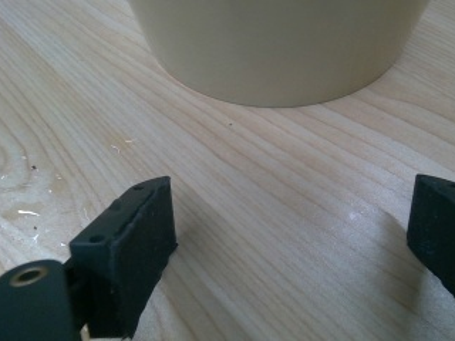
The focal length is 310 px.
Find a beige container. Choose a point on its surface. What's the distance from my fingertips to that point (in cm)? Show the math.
Where the fingertips would meet: pixel (288, 188), depth ≈ 11.2 cm
Beige container: pixel (259, 53), depth ≈ 10.6 cm
Ahead = object depth - fingertip depth = 10.6 - 11.2 = -0.6 cm
Right of the fingertips ≈ -1.0 cm
Down from the fingertips ≈ -4.7 cm
Distance = sqrt(ahead^2 + right^2 + down^2) = sqrt((-0.6)^2 + (-1.0)^2 + (-4.7)^2) = 4.8 cm
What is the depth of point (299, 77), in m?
0.116
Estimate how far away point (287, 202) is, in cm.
10.9
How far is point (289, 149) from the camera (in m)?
0.120
